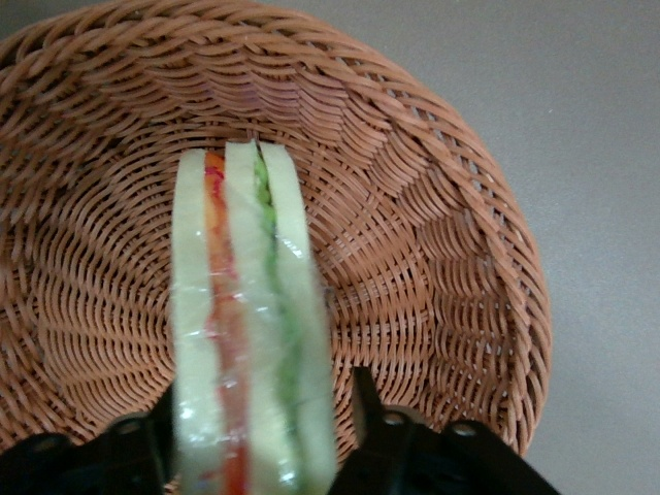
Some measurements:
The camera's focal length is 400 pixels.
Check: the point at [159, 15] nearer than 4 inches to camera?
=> no
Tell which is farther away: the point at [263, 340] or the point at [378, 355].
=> point at [378, 355]
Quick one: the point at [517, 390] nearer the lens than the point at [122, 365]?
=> yes
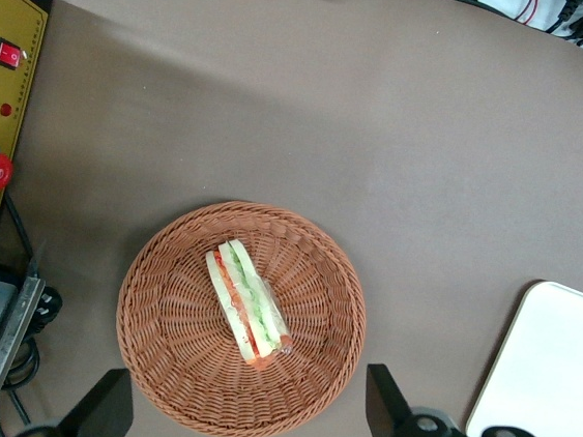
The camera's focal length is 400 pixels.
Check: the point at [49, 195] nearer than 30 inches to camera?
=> yes
